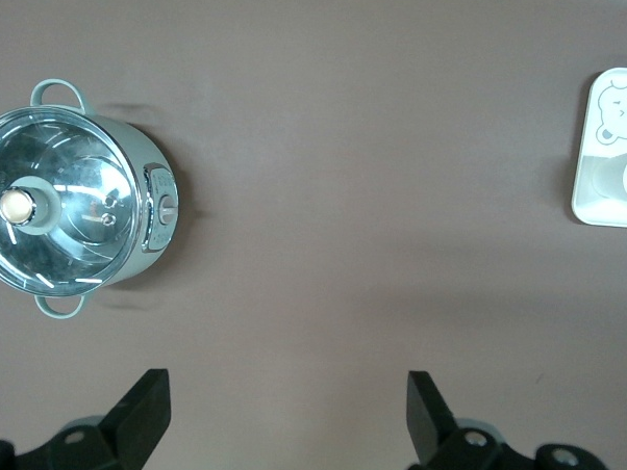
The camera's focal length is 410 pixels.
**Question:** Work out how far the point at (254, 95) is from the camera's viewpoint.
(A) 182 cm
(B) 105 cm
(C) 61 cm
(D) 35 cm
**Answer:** C

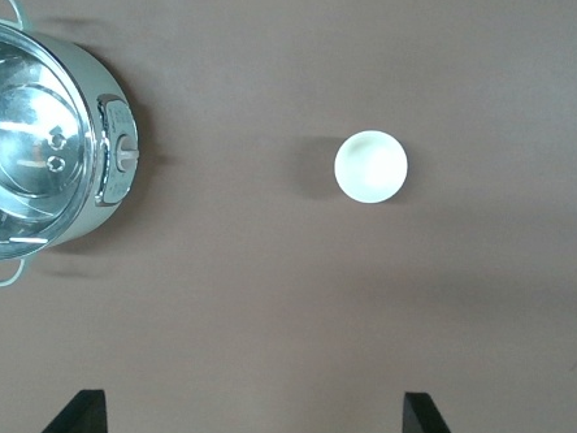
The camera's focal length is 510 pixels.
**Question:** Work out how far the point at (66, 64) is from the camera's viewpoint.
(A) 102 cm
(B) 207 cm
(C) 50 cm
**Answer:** C

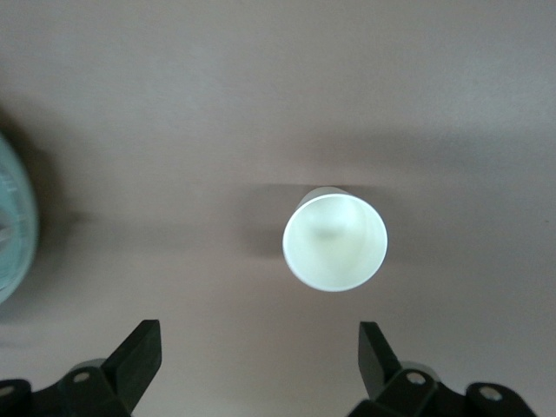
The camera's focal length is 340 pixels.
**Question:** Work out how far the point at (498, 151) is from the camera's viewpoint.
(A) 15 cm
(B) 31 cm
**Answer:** B

